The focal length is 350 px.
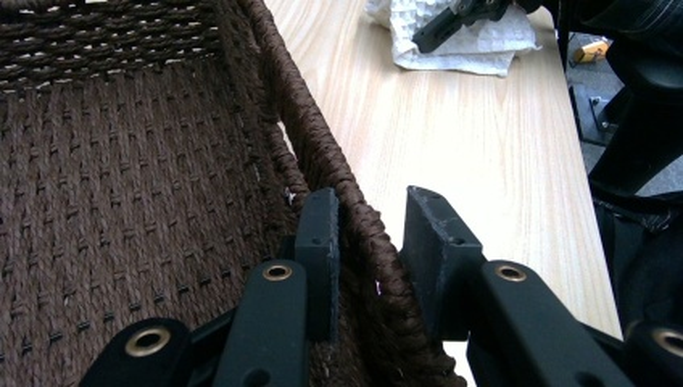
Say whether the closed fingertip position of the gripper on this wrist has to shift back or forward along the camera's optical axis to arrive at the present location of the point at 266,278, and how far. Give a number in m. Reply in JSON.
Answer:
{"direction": "back", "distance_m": 0.044}

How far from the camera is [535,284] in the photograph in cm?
6.7

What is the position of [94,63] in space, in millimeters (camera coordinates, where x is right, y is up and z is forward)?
(-186, 98, 261)

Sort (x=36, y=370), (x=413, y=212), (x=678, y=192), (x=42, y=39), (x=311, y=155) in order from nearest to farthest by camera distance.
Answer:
(x=413, y=212) → (x=311, y=155) → (x=36, y=370) → (x=42, y=39) → (x=678, y=192)

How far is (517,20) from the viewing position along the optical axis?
33.3 centimetres

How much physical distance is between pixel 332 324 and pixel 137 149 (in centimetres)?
22.1

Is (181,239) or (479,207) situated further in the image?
(479,207)

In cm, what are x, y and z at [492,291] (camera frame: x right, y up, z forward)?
(2.8, -1.8, 6.6)

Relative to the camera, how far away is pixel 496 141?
0.288m

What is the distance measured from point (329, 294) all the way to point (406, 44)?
0.287m

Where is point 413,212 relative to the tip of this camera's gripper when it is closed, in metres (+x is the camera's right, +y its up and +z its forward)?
(0.010, 0.002, -0.017)

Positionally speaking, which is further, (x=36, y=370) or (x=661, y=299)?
(x=661, y=299)

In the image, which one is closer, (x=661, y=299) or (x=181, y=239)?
(x=181, y=239)

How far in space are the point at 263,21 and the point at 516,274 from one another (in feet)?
0.537

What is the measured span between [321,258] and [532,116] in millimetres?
303

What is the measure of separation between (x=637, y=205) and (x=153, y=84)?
0.480m

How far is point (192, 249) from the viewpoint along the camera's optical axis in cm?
21.0

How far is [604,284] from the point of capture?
0.228 meters

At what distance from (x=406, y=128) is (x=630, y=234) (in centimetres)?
24.8

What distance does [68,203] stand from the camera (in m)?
0.215

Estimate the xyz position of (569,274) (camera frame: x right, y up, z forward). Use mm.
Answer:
(150, -53, 229)

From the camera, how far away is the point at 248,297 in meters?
0.064

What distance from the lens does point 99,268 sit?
19.7cm

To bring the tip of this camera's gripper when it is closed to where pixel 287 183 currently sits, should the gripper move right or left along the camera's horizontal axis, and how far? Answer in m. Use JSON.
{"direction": "left", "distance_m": 0.035}

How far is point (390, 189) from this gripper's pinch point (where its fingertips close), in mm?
140

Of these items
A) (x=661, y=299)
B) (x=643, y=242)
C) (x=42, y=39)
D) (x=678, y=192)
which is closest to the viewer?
(x=42, y=39)

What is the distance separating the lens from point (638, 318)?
268mm
